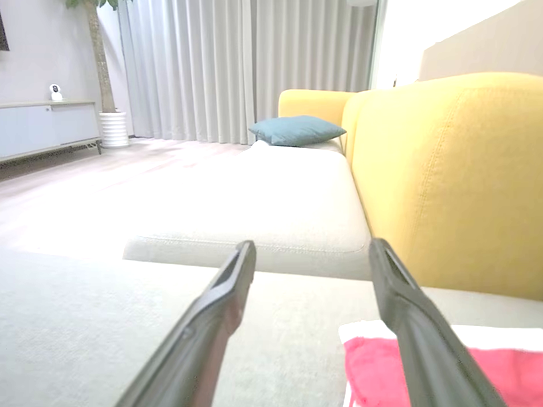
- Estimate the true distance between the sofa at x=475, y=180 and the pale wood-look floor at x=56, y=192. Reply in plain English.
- Straight-line distance, the sofa at x=475, y=180 to the pale wood-look floor at x=56, y=192: 2.27 m.
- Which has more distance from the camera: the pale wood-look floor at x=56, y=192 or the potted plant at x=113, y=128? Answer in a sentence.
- Depth comparison of the potted plant at x=113, y=128 and the pale wood-look floor at x=56, y=192: the farther is the potted plant.
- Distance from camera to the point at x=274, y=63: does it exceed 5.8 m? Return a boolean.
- False
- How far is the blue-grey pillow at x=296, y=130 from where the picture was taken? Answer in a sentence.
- The distance between the lens and the blue-grey pillow at x=296, y=130 is 1.68 m.
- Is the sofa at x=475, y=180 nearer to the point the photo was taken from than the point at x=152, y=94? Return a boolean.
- True
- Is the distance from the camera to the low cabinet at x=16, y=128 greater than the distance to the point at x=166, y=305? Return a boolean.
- True
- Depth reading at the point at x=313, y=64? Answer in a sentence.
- The distance from the camera to the point at x=313, y=64 is 3.47 m.
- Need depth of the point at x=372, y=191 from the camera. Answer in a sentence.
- The point at x=372, y=191 is at a depth of 0.78 m.
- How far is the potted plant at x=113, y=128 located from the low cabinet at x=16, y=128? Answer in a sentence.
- The real-world distance between the potted plant at x=113, y=128 and the low cabinet at x=16, y=128 is approximately 1.13 m.
